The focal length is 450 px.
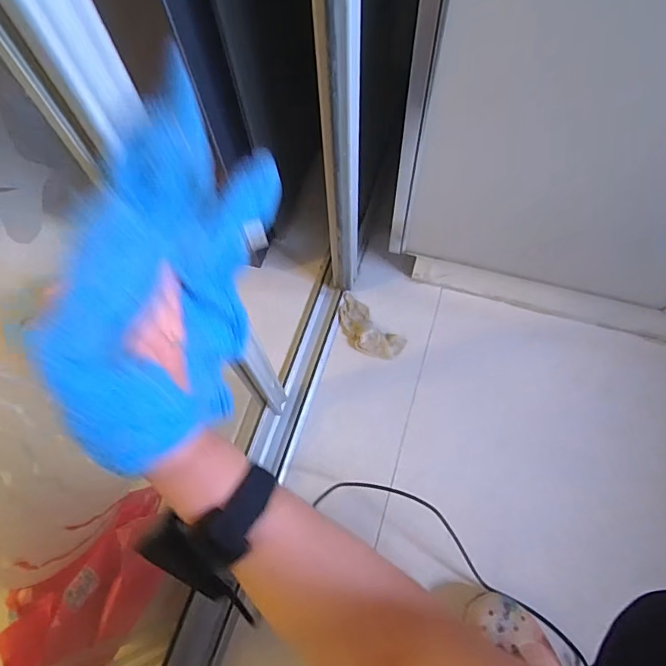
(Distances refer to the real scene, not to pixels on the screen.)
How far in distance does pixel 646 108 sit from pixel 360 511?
0.748 m

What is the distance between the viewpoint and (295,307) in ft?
2.878

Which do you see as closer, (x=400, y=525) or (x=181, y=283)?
(x=181, y=283)

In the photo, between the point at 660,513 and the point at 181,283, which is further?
the point at 660,513

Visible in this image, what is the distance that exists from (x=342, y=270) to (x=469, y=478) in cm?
38.4

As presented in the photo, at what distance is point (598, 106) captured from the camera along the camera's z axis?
2.518 feet

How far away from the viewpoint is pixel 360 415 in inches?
28.32

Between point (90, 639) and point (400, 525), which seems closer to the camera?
point (90, 639)

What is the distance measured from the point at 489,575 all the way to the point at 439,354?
1.115ft

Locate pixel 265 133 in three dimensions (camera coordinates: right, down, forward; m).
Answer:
(-0.098, -0.291, 0.679)

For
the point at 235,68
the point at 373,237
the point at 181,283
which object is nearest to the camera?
the point at 181,283

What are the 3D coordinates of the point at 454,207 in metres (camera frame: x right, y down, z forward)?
(0.262, -0.267, 0.972)

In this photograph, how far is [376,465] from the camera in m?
0.685

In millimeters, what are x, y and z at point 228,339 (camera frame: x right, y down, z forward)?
(-84, 6, 367)

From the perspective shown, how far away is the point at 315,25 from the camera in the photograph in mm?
397

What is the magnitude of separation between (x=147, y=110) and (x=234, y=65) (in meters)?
0.371

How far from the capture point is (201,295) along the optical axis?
337 millimetres

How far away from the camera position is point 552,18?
0.792 meters

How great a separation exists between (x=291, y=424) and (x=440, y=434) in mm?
238

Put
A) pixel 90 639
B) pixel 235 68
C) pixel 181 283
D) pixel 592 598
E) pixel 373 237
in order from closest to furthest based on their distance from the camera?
pixel 181 283
pixel 90 639
pixel 235 68
pixel 592 598
pixel 373 237

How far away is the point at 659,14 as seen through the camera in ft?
2.200

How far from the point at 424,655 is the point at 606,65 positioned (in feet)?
2.931

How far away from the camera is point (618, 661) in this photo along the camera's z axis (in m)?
0.283
